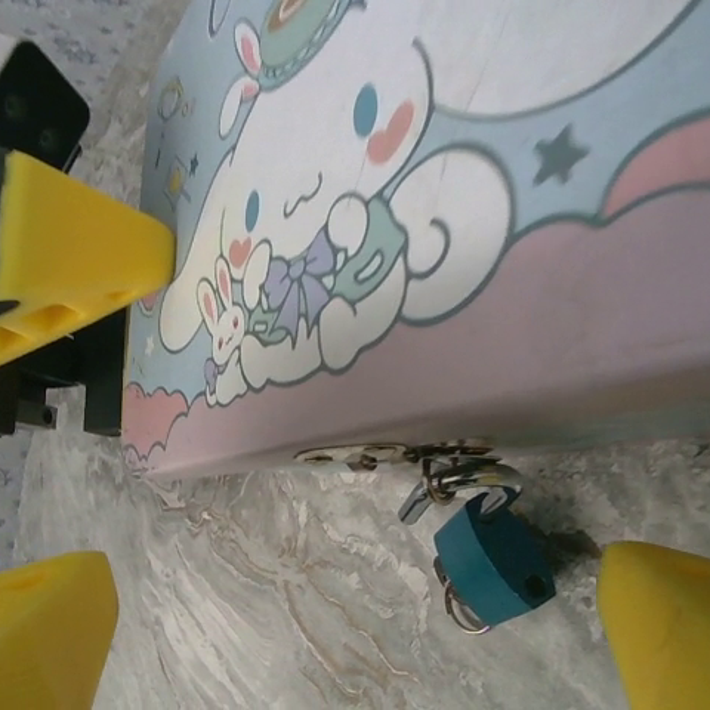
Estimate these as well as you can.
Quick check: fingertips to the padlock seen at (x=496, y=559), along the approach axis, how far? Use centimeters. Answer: 2.0 centimeters.
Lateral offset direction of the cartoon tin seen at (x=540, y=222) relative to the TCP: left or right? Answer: Right.
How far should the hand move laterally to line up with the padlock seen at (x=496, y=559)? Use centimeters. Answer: Right by 2.9 centimeters.
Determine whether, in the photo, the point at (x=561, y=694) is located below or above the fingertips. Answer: Below.
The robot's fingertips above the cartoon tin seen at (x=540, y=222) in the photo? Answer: No.
